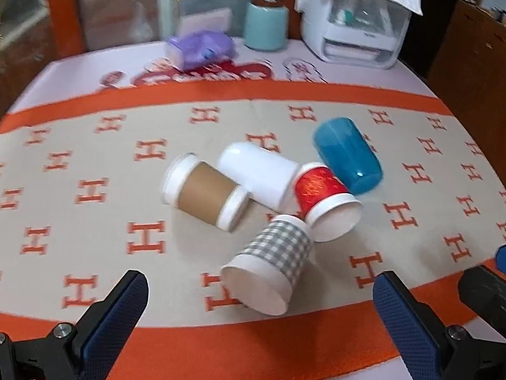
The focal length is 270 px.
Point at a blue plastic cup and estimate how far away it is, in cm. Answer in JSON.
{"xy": [349, 156], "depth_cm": 34.1}
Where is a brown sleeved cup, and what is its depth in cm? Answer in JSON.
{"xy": [206, 196], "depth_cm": 28.1}
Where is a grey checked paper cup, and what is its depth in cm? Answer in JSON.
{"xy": [272, 266], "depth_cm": 22.7}
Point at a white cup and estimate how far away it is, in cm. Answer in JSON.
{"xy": [259, 172], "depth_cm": 31.0}
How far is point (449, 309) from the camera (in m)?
0.27
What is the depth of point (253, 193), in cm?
31.5
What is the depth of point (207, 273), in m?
0.28
